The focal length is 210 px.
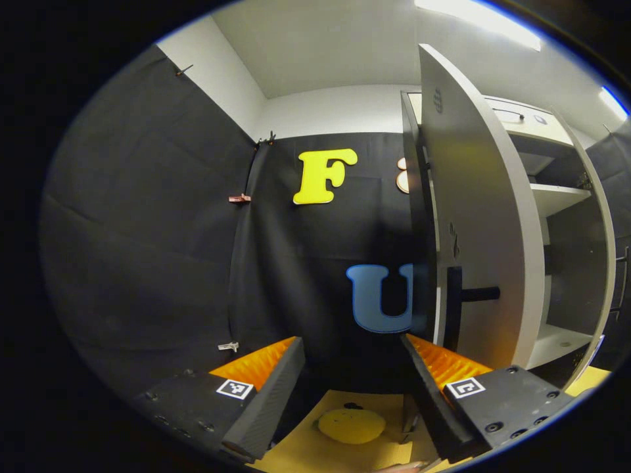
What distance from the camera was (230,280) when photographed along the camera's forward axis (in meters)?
0.868

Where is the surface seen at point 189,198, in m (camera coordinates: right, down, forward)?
(-0.488, -0.164, 0.691)

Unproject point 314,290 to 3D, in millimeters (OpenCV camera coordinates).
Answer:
(-9, 257, 867)

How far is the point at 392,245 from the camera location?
84.0cm

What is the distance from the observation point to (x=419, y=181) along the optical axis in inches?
15.40

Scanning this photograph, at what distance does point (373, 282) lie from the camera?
83.0 centimetres

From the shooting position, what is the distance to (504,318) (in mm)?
86

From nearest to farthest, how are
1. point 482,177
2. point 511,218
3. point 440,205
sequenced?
point 511,218
point 482,177
point 440,205

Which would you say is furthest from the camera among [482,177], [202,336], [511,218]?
[202,336]

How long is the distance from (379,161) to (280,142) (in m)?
0.576

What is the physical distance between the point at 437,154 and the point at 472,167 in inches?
6.87

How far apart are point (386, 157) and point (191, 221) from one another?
0.936 m

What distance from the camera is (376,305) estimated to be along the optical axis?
2.646 feet

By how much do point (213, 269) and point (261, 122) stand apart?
1.507m

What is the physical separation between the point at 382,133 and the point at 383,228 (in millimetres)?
633

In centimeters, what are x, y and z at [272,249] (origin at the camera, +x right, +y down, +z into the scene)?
(-19.4, 6.7, 92.6)

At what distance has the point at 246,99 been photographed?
1409 mm

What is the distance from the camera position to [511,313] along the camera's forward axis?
78mm

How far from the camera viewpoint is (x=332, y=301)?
2.777ft

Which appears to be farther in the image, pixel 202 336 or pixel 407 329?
pixel 407 329

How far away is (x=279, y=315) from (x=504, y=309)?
885 mm

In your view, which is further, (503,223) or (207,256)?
(207,256)

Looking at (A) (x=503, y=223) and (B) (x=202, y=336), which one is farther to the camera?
(B) (x=202, y=336)
